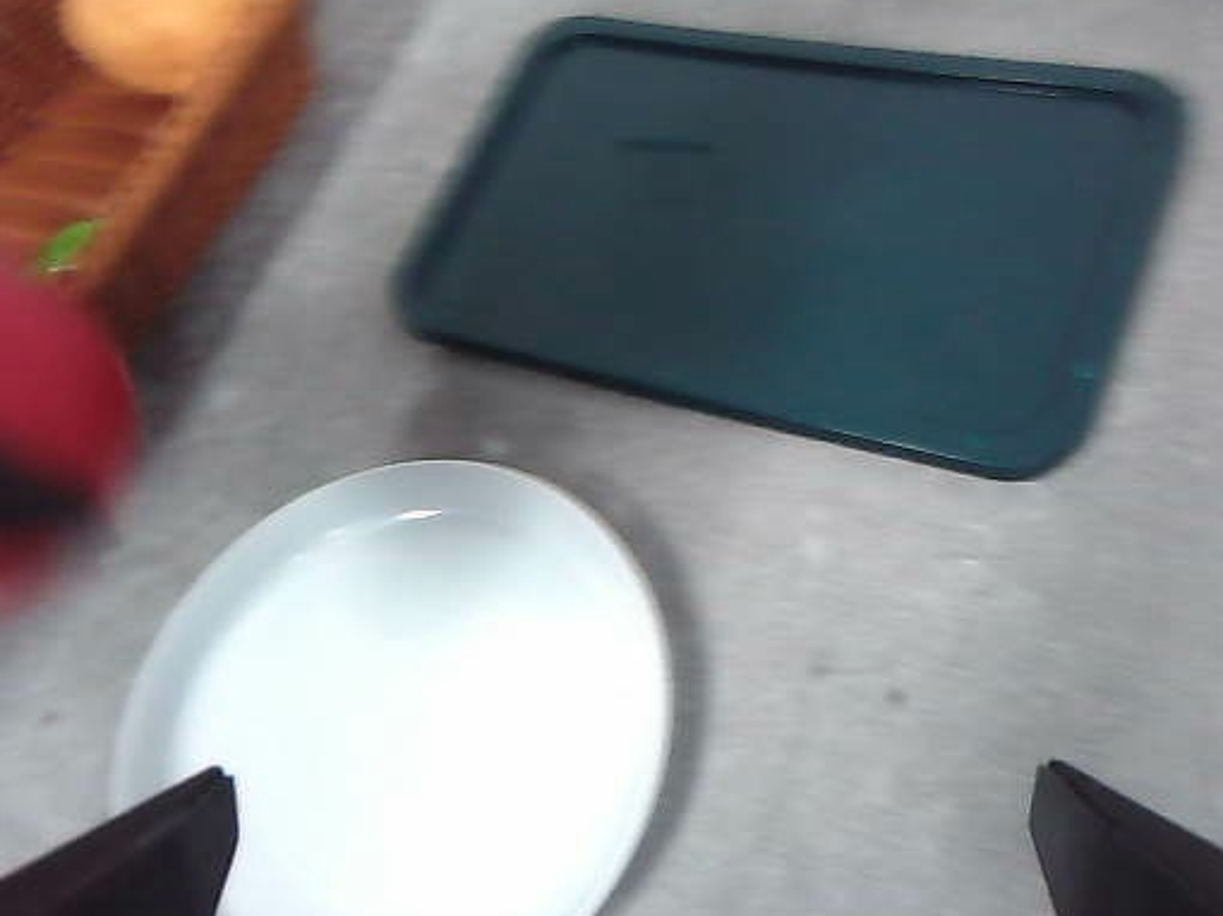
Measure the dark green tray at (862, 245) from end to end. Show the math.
Physical size: about 25.9 cm
Opposite edges: (477, 139), (1129, 289)
Size in pixels = sqrt((1129 - 477)^2 + (289 - 139)^2) = 669 px
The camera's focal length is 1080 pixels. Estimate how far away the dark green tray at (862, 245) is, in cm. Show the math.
Depth = focal length * physical size / size in pixels = 1080 * 25.9 / 669 = 41.8 cm
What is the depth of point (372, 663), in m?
0.366
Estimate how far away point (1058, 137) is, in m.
0.385
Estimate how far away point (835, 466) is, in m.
0.359
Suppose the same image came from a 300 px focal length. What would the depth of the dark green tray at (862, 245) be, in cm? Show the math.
Depth = focal length * physical size / size in pixels = 300 * 25.9 / 669 = 11.6 cm
